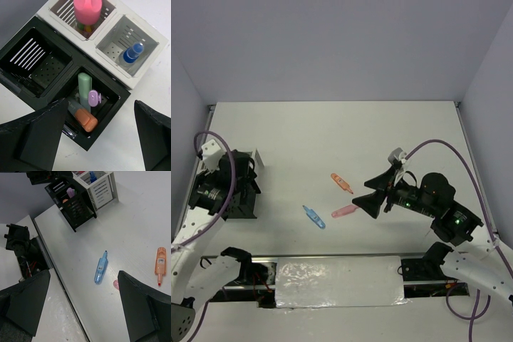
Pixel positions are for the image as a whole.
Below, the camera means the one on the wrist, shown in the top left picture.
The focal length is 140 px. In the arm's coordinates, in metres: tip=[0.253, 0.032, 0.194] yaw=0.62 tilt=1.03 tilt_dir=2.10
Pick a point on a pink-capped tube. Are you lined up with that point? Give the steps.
Pink-capped tube: pixel (87, 10)
Spot straight below the gripper: (95, 103)
Gap right in the image ≈ -0.016 m
Gap up in the image ≈ 0.132 m
Image right, in the arm's axes = (cos(yaw), sin(yaw)) = (cos(0.62), sin(0.62)) = (0.814, 0.581)
Image up, in the arm's axes = (-sin(yaw), cos(yaw)) = (-0.581, 0.814)
Move = gap right · image right + gap up · image up = -0.016 · (0.814, 0.581) + 0.132 · (-0.581, 0.814) = (-0.090, 0.098) m
Goal = tip + move = (0.253, 0.032) + (-0.090, 0.098) = (0.163, 0.130) m
Length of the move = √((-0.090)² + 0.098²) = 0.133 m
Lined up (within 0.02 m)? 0.133 ≥ 0.02, so no
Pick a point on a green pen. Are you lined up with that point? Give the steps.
Green pen: pixel (84, 87)
Spot straight below the gripper: (95, 103)
Gap right in the image ≈ -0.018 m
Gap up in the image ≈ 0.026 m
Image right, in the arm's axes = (cos(yaw), sin(yaw)) = (cos(0.62), sin(0.62)) = (0.814, 0.581)
Image up, in the arm's axes = (-sin(yaw), cos(yaw)) = (-0.581, 0.814)
Move = gap right · image right + gap up · image up = -0.018 · (0.814, 0.581) + 0.026 · (-0.581, 0.814) = (-0.030, 0.011) m
Goal = tip + move = (0.253, 0.032) + (-0.030, 0.011) = (0.223, 0.043) m
Length of the move = √((-0.030)² + 0.011²) = 0.032 m
Lined up (within 0.02 m)? 0.032 ≥ 0.02, so no
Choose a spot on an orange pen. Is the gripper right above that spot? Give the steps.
Orange pen: pixel (86, 119)
Spot straight below the gripper: (95, 103)
Gap right in the image ≈ -0.013 m
Gap up in the image ≈ -0.023 m
Image right, in the arm's axes = (cos(yaw), sin(yaw)) = (cos(0.62), sin(0.62)) = (0.814, 0.581)
Image up, in the arm's axes = (-sin(yaw), cos(yaw)) = (-0.581, 0.814)
Move = gap right · image right + gap up · image up = -0.013 · (0.814, 0.581) + (-0.023) · (-0.581, 0.814) = (0.003, -0.026) m
Goal = tip + move = (0.253, 0.032) + (0.003, -0.026) = (0.256, 0.006) m
Length of the move = √(0.003² + (-0.026)²) = 0.026 m
Lined up (within 0.02 m)? 0.026 ≥ 0.02, so no
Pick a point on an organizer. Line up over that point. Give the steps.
Organizer: pixel (134, 79)
Spot straight below the gripper: (95, 103)
Gap right in the image ≈ 0.060 m
Gap up in the image ≈ 0.037 m
Image right, in the arm's axes = (cos(yaw), sin(yaw)) = (cos(0.62), sin(0.62)) = (0.814, 0.581)
Image up, in the arm's axes = (-sin(yaw), cos(yaw)) = (-0.581, 0.814)
Move = gap right · image right + gap up · image up = 0.060 · (0.814, 0.581) + 0.037 · (-0.581, 0.814) = (0.027, 0.065) m
Goal = tip + move = (0.253, 0.032) + (0.027, 0.065) = (0.280, 0.097) m
Length of the move = √(0.027² + 0.065²) = 0.070 m
Lined up before moving (within 0.02 m)? 0.070 ≥ 0.02, so no
